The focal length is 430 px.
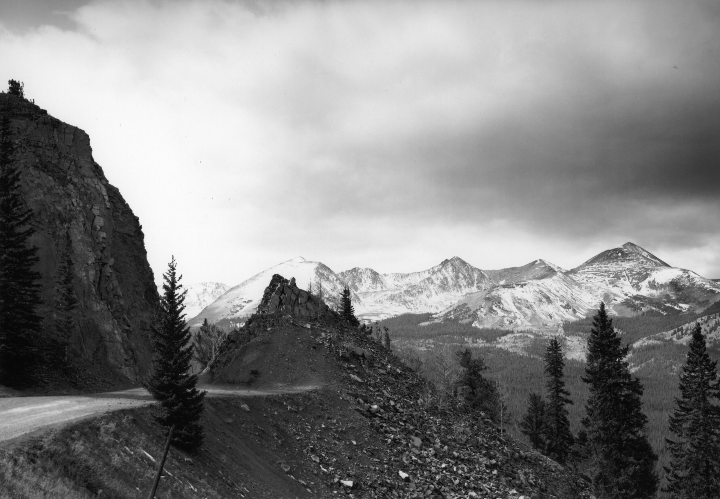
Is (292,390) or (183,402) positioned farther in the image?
(292,390)

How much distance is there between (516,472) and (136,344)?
45552 millimetres

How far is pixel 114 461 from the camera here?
59.7ft

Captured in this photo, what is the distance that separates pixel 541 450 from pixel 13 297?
66343mm

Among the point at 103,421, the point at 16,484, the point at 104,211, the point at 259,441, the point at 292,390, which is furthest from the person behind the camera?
the point at 104,211

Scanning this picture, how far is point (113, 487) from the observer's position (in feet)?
54.5

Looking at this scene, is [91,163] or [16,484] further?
[91,163]

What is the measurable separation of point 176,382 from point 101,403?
5874 millimetres

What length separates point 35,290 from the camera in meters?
36.4

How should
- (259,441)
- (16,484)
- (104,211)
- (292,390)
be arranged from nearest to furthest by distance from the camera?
(16,484)
(259,441)
(292,390)
(104,211)

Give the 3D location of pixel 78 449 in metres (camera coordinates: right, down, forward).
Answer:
(-11.33, 8.04, 17.52)

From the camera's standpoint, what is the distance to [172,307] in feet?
75.8

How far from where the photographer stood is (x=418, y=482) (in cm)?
3189

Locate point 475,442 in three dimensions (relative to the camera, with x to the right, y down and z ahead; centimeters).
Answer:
(1070, 1800, 4044)

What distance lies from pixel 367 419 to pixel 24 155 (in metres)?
49.8

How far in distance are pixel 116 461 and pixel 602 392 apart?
4047 centimetres

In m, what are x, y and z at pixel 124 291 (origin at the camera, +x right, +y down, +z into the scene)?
(-31.25, 5.54, 57.66)

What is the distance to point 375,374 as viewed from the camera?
1879 inches

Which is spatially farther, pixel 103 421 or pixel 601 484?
pixel 601 484

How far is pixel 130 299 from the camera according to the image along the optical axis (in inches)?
2288

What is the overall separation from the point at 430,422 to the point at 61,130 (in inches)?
2272

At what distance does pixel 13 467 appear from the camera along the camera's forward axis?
14.7m

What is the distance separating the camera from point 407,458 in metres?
34.3
